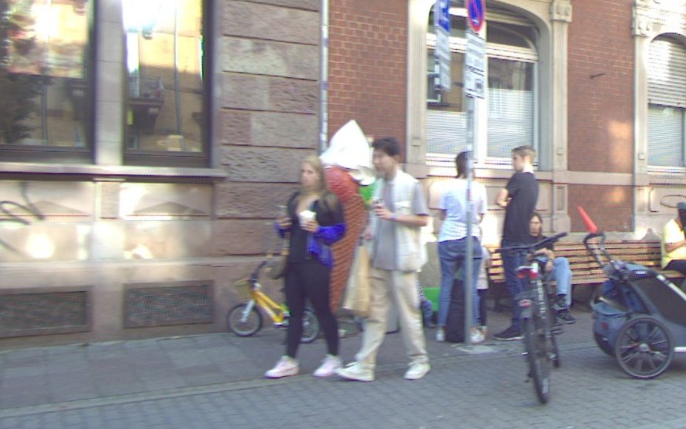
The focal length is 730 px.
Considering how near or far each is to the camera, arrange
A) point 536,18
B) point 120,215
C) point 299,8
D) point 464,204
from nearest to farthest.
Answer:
point 464,204 → point 120,215 → point 299,8 → point 536,18

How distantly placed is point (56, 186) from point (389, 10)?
3836 mm

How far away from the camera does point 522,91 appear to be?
30.7ft

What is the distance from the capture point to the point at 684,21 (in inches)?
395

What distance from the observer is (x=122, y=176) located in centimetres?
718

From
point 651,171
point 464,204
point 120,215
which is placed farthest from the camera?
point 651,171

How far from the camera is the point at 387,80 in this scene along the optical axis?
8.24 m

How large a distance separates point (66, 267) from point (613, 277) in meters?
4.72

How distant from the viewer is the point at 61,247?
699cm

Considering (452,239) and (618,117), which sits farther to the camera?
(618,117)

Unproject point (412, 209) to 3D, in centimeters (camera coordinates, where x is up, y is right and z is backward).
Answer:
(4, 54, -560)

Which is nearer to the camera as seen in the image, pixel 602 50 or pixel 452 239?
pixel 452 239

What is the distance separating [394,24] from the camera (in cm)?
825

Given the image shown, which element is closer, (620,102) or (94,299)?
(94,299)

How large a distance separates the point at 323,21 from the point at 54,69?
2616 millimetres

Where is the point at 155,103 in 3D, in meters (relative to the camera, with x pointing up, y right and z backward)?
(1.90, -3.25, -13.56)

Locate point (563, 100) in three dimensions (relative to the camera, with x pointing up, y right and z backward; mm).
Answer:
(1436, 2880, -9223)

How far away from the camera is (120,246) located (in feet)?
23.5

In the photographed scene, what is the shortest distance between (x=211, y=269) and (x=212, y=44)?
210 centimetres

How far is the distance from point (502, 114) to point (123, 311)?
16.4 feet

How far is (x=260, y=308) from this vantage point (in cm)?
746

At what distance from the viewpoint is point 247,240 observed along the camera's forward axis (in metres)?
7.54

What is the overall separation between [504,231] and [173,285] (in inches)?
126
